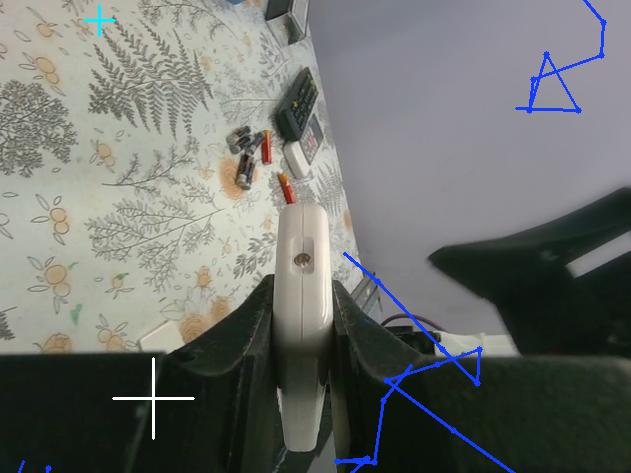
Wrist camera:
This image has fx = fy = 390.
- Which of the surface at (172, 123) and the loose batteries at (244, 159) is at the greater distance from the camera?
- The loose batteries at (244, 159)
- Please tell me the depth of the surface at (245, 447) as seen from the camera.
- 6.1 cm
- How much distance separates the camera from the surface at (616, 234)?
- 20.9 cm
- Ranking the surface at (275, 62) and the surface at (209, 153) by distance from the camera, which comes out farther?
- The surface at (275, 62)
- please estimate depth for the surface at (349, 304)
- 11.1 cm
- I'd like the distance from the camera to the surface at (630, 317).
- 20.5 cm
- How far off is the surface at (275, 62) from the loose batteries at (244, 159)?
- 20.5 cm
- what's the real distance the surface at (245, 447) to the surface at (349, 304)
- 5.7 cm
